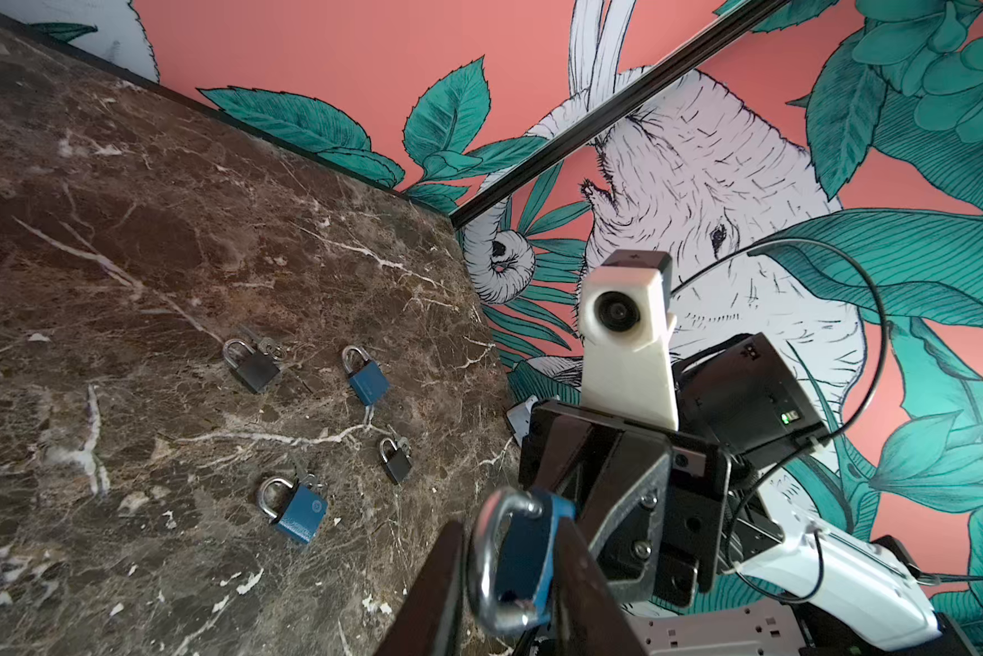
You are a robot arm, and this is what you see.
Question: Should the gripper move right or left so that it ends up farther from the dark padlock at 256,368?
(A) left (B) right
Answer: (B)

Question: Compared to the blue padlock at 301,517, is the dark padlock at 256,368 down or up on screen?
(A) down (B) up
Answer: (B)

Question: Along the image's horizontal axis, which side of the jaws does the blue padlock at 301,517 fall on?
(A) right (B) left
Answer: (B)

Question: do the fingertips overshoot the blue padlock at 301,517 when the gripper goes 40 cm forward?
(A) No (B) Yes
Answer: (B)

